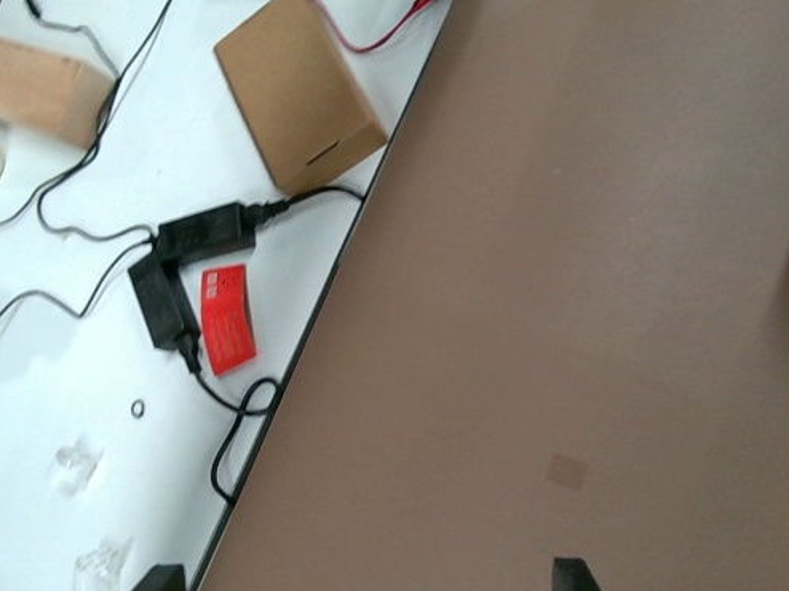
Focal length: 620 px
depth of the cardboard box It's 0.623 m away.
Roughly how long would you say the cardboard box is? My estimate is 0.200 m.
